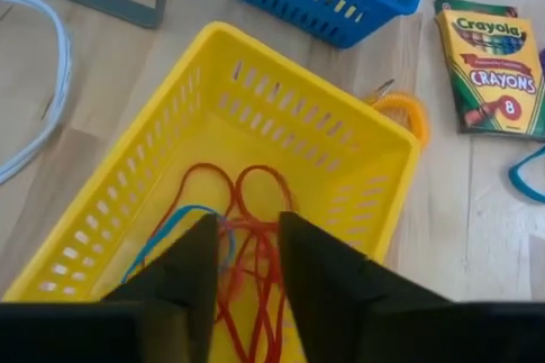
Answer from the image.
Using the camera on my hand, how far up or down is the yellow tray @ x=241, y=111 from where I point?
1.4cm up
Estimate depth: the yellow tray.
1: 39.6cm 2: 20.3cm
2
